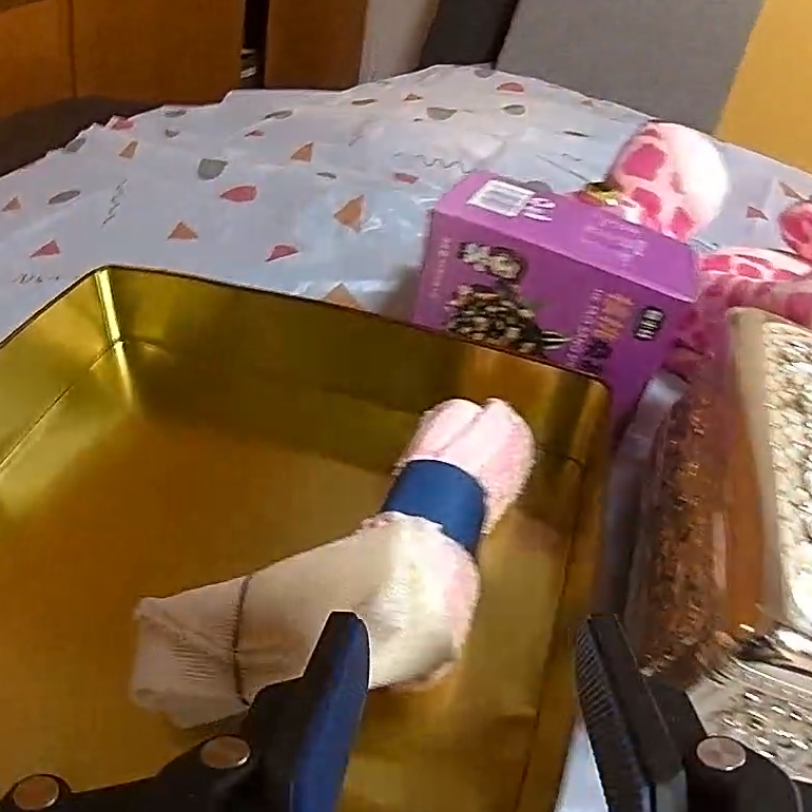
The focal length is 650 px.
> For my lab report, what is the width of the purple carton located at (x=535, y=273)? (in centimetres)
I'd say 11.6 cm.
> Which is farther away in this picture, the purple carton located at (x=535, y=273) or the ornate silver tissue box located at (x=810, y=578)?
That's the purple carton.
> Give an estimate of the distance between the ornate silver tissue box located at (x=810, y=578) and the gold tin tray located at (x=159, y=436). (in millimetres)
Roughly 281 mm.
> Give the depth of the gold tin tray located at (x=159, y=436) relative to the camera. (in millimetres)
Somewhere near 290 mm.
